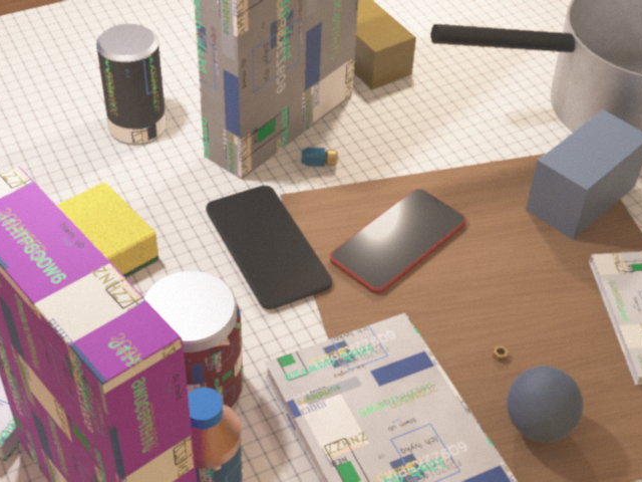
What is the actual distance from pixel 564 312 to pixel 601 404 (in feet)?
0.362

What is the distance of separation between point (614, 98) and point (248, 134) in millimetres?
409

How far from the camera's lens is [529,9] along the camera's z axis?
4.622 feet

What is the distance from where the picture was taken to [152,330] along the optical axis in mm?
630

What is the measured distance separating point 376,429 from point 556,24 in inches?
27.74

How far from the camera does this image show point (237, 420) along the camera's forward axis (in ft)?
2.759

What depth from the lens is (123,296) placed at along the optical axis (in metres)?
0.648

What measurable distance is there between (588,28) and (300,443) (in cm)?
67.0

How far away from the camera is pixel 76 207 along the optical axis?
1.063 meters

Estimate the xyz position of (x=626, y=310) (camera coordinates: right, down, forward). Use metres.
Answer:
(0.301, 0.069, 1.027)

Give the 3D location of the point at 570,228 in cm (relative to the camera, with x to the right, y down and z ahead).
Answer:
(26.3, -1.3, 110.2)

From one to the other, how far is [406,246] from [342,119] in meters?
0.222

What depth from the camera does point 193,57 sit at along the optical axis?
1.309 meters

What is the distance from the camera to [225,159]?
1.156m

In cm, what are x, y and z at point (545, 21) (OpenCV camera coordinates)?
(29.9, -29.2, 139.1)

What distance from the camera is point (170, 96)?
1.254 meters

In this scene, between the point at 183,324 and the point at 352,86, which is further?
the point at 352,86

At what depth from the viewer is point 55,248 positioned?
26.53 inches

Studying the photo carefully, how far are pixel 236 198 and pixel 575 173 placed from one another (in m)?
0.357
